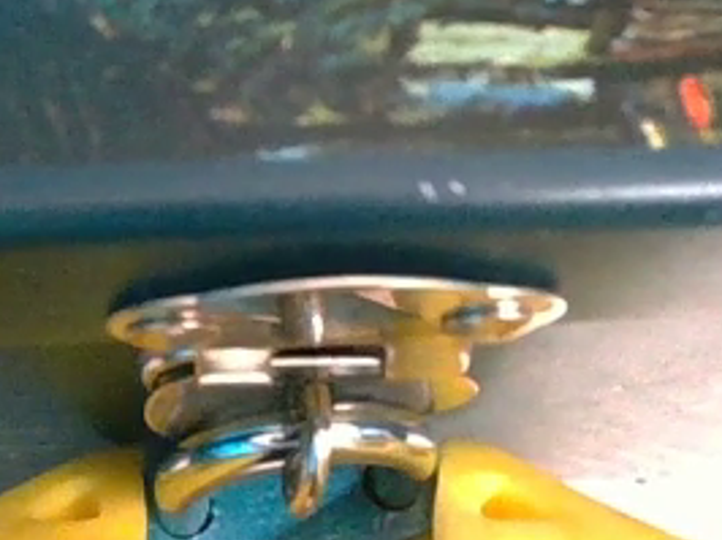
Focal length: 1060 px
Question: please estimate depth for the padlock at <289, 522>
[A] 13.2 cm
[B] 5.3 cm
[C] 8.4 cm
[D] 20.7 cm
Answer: [C] 8.4 cm

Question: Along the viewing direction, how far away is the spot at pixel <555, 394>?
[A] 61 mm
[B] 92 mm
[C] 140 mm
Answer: [B] 92 mm

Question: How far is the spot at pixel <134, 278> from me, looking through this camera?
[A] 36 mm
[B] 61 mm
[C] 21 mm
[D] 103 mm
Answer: [B] 61 mm

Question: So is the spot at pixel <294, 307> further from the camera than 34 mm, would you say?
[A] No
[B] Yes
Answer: [B] Yes

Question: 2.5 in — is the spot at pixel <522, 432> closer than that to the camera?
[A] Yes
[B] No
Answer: [B] No

